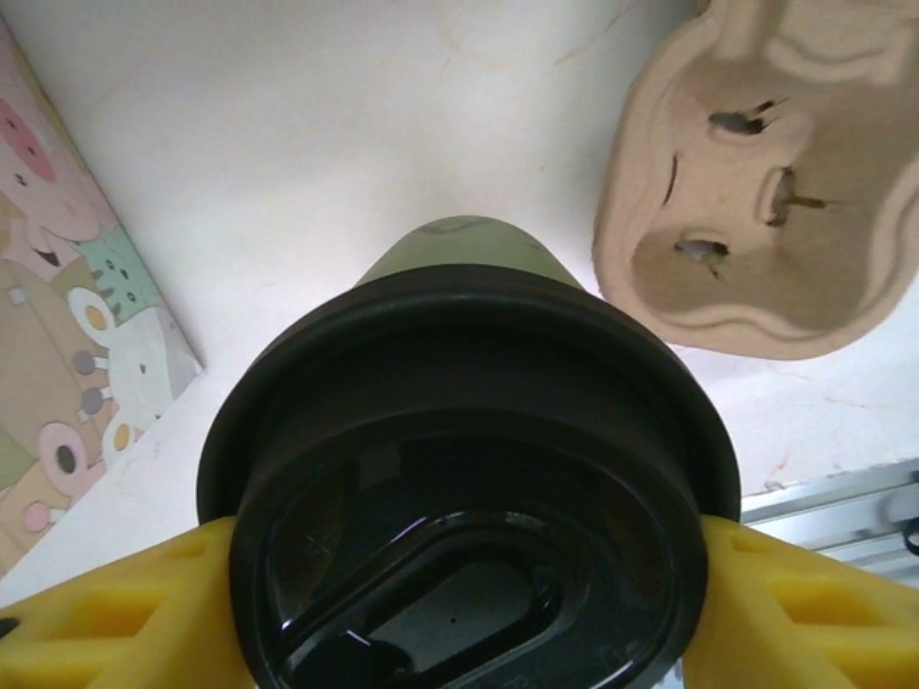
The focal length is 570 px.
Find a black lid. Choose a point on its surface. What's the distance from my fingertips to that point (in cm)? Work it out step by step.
Where the fingertips would meet: at (469, 553), depth ≈ 9.4 cm
Black lid: at (464, 458), depth ≈ 7.1 cm
Ahead = object depth - fingertip depth = 7.1 - 9.4 = -2.3 cm
Right of the fingertips ≈ -0.1 cm
Down from the fingertips ≈ -2.1 cm
Distance = √(ahead² + right² + down²) = √((-2.3)² + (-0.1)² + (-2.1)²) = 3.1 cm
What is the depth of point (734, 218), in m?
0.215
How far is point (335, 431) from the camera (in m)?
0.069
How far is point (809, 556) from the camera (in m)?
0.077
